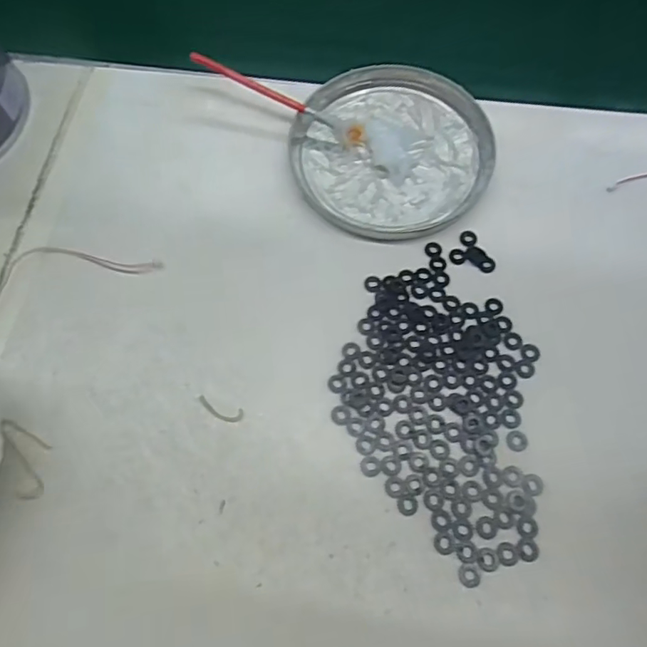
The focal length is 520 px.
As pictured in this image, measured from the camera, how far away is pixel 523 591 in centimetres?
24.7

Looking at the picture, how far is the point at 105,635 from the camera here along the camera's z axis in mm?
246

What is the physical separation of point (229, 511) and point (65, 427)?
102mm

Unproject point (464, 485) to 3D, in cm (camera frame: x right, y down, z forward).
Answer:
(7.2, 8.3, 26.6)

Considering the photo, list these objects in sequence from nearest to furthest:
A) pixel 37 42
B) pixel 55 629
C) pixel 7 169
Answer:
pixel 55 629 < pixel 7 169 < pixel 37 42

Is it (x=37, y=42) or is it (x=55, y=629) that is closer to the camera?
(x=55, y=629)

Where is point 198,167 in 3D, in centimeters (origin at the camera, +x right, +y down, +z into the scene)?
(-8.2, -10.2, 34.0)

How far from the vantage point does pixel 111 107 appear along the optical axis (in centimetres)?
36.5

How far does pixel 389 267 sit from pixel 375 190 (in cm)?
5.7

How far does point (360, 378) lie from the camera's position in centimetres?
28.9

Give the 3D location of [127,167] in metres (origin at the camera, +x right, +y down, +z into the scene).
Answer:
(-0.131, -0.104, 0.348)

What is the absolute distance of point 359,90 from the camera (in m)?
0.37

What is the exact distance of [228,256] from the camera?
0.32 m

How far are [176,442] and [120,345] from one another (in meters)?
0.07

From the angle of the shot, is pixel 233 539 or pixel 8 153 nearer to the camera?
pixel 233 539

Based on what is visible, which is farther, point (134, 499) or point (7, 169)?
point (7, 169)

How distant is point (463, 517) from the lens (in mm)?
261

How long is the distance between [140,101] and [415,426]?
0.946 ft

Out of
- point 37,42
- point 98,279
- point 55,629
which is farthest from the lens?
point 37,42

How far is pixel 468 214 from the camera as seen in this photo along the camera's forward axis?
32.8cm

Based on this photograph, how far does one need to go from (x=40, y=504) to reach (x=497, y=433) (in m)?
0.24

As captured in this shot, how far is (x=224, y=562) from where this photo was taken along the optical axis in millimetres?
257

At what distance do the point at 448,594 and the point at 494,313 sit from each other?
15.1 centimetres
